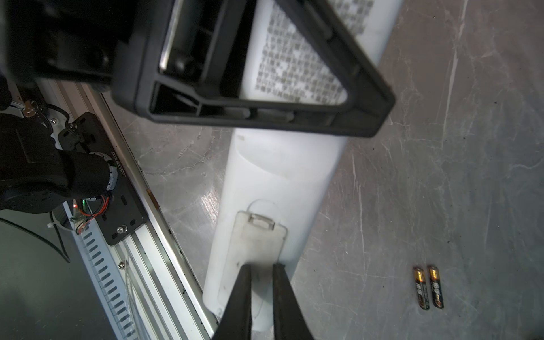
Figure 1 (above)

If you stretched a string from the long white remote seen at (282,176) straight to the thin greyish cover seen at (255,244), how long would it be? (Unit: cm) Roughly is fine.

roughly 3 cm

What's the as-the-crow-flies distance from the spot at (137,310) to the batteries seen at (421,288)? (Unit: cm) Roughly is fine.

roughly 39 cm

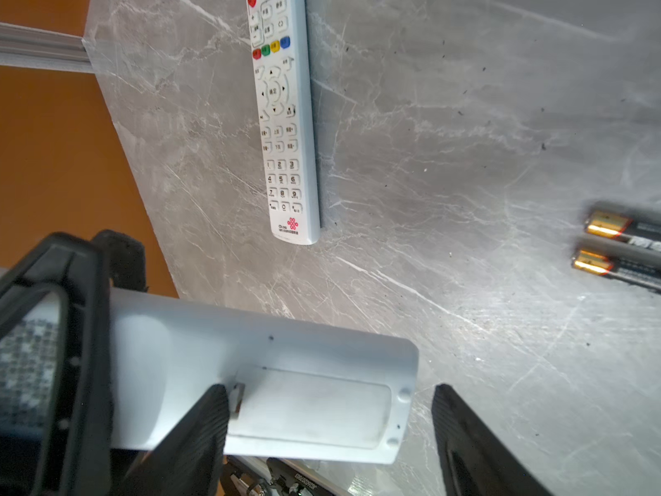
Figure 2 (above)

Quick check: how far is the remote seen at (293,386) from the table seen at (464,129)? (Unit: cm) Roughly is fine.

roughly 15 cm

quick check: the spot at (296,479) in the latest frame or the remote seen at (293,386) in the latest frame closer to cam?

the remote seen at (293,386) in the latest frame

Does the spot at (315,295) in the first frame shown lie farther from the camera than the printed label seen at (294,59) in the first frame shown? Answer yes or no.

yes

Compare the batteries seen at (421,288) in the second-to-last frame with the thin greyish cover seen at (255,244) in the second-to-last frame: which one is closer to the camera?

the thin greyish cover

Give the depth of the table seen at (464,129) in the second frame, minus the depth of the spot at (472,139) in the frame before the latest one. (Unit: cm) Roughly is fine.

-10 cm

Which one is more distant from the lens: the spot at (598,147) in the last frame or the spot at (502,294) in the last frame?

the spot at (502,294) in the last frame

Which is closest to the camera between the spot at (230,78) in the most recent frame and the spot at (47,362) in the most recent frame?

the spot at (47,362) in the most recent frame

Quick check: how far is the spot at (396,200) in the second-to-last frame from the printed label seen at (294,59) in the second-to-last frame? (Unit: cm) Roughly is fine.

roughly 26 cm

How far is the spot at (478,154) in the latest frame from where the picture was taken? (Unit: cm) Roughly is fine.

roughly 15 cm

